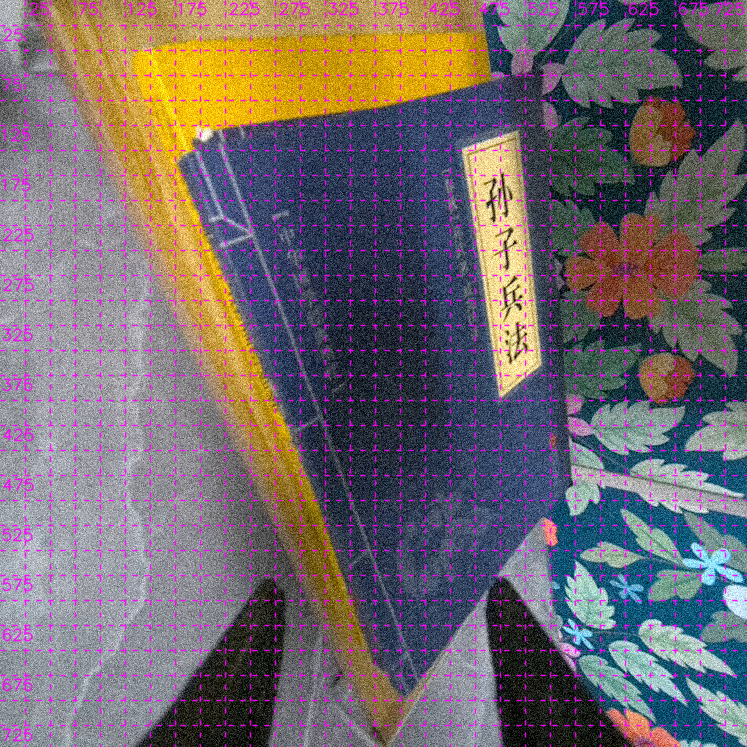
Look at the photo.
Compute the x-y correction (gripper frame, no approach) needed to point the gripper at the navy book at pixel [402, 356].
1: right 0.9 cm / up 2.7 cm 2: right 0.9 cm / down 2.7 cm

1

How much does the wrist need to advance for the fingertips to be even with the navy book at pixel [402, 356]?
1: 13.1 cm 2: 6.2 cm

2

